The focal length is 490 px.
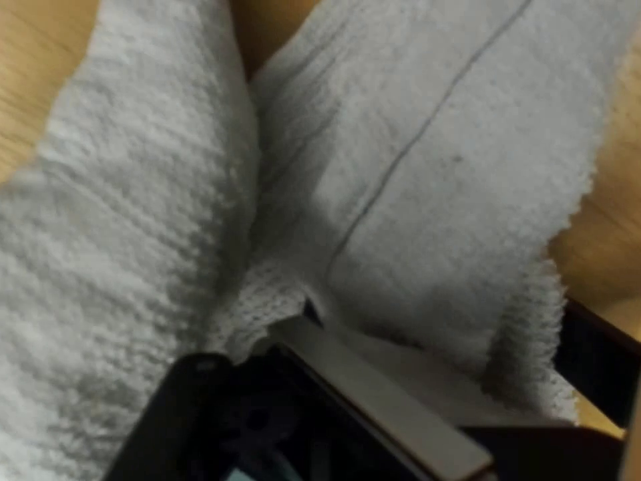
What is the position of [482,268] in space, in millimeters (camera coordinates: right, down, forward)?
(45, 8, 133)

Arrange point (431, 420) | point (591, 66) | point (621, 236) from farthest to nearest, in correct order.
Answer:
point (621, 236) → point (591, 66) → point (431, 420)

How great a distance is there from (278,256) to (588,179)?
89mm

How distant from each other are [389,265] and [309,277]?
25mm

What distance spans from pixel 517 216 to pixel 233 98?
79mm

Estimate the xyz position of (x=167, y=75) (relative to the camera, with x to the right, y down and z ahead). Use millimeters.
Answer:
(-36, -39, 117)

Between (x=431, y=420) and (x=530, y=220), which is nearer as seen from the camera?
(x=431, y=420)

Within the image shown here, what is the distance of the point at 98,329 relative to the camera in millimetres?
113

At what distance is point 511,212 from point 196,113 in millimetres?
84

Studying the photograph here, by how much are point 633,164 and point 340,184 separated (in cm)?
8.0

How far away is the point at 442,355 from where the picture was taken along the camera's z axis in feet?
0.475

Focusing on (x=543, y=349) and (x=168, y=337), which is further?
(x=543, y=349)

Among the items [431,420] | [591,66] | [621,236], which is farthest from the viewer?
[621,236]

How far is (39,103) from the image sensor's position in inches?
5.68

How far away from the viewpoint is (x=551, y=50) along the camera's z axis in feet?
0.379

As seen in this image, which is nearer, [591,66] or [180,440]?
[180,440]

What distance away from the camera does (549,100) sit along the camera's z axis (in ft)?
0.390

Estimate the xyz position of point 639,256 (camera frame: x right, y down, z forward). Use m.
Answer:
(0.095, 0.005, 0.140)

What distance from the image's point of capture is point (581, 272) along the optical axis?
145mm

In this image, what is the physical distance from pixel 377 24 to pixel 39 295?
4.03 inches

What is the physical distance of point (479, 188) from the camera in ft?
0.421

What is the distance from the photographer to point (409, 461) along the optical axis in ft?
0.242

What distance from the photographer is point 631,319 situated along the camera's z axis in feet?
0.493
